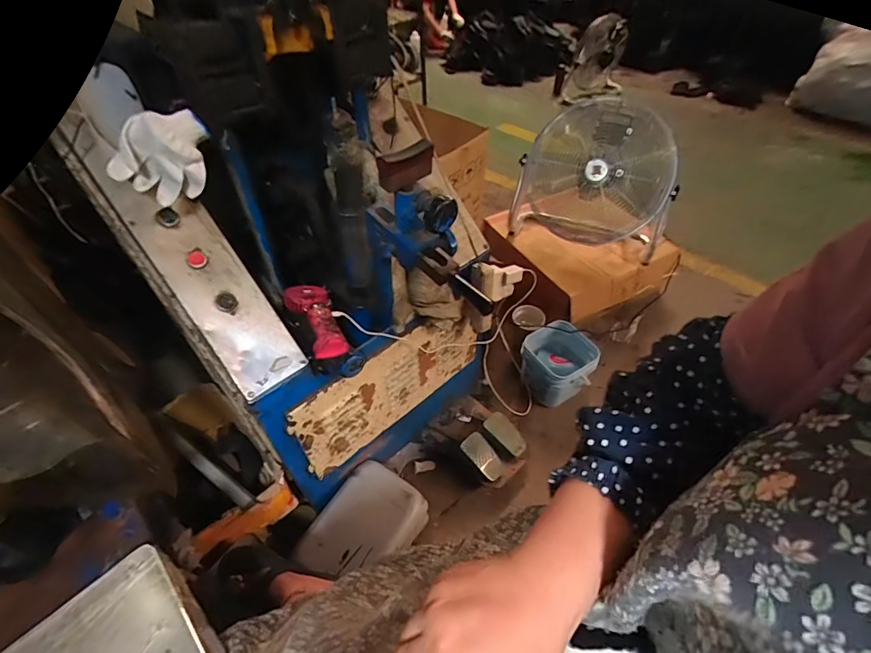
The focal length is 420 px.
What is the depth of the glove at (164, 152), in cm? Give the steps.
Opposite edges: (106, 167), (206, 168)
Real span ~ 14.8 cm
Apparent span = sqrt((206 - 106)**2 + (168 - 167)**2) = 100 px
Distance = focal length * real span / apparent span = 420 * 14.8 / 100 = 62.2 cm
